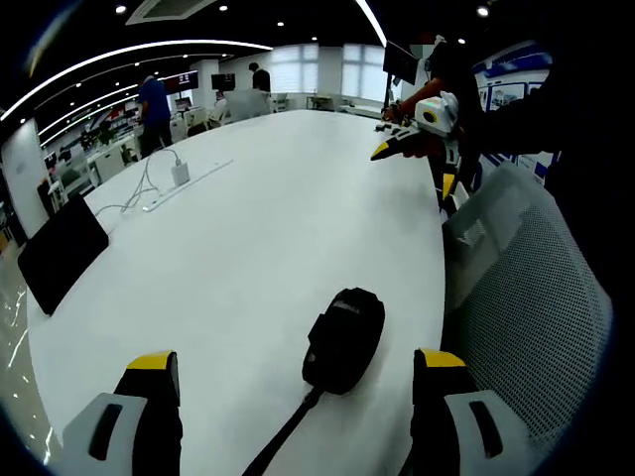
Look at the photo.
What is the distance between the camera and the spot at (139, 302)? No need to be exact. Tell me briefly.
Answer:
Estimated at 22 cm.
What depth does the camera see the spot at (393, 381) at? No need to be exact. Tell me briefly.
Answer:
About 17 cm.
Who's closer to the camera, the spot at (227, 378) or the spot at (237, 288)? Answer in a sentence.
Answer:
The spot at (227, 378) is nearer the lens.
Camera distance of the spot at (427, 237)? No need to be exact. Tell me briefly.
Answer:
33 cm, roughly.
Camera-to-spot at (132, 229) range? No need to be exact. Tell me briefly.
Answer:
Estimated at 34 cm.
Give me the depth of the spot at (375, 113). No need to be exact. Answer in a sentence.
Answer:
The camera is 223 cm from the spot at (375, 113).
